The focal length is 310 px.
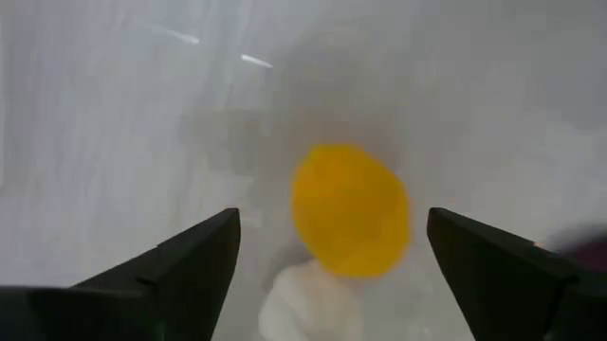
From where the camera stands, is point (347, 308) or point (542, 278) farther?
point (347, 308)

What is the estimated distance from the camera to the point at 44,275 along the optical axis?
169 mm

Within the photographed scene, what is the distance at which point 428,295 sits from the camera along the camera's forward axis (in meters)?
0.182

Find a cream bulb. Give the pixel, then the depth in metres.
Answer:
[303, 303], 0.181 metres

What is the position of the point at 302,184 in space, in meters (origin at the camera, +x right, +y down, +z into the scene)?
(-0.002, 0.004, 0.130)

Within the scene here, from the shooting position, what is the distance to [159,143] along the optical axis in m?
0.151

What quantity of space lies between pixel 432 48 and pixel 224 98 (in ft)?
0.330

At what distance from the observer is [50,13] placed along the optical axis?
13.3 cm

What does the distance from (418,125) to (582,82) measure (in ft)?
0.271

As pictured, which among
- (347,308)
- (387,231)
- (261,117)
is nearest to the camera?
(387,231)

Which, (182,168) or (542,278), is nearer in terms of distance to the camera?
(542,278)

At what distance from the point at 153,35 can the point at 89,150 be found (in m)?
0.065

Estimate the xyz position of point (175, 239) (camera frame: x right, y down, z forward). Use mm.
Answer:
(-34, 17, 80)

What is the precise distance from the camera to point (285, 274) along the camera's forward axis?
0.175 m

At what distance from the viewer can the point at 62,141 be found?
149 mm

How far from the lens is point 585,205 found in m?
0.169

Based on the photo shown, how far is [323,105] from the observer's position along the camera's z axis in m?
0.149

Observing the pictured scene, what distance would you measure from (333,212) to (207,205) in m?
0.073
